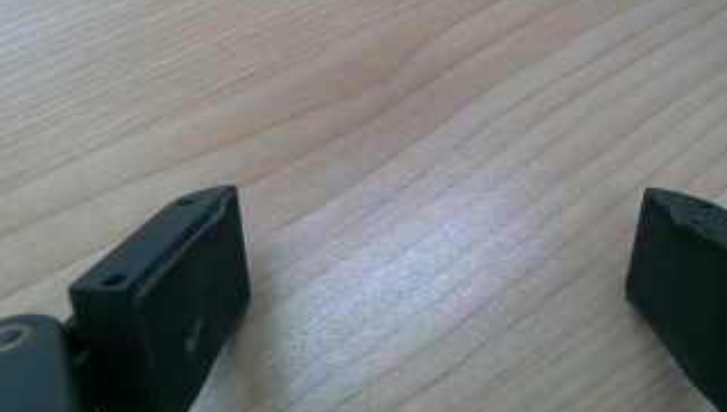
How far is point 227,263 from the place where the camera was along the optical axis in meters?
0.084

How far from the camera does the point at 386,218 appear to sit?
0.112m

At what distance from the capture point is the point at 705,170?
4.39 inches

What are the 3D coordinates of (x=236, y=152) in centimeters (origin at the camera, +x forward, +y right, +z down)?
(12.2, -3.0, -1.3)

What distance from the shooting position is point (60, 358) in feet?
0.180

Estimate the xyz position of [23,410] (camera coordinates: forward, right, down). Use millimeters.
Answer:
(48, -32, 19)

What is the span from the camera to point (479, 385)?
94 mm

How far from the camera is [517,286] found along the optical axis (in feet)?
0.336

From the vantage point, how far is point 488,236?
0.108 m

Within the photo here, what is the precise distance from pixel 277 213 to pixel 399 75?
4.9cm

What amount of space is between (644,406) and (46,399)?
0.317ft

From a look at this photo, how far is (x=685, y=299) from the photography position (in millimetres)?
67

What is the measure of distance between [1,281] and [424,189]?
9.4 cm

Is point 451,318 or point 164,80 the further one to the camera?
point 164,80

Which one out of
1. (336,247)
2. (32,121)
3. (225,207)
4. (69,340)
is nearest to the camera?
(69,340)

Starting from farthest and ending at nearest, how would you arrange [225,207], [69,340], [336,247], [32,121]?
[32,121] > [336,247] > [225,207] > [69,340]

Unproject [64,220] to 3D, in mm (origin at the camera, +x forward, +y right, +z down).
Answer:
(117, -67, 3)

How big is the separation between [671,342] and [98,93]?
14.0cm

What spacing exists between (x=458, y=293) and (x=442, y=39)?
72 millimetres

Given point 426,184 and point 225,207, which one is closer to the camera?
point 225,207

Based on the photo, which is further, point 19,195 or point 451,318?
point 19,195

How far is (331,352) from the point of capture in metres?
0.099

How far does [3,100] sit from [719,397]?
0.166 meters
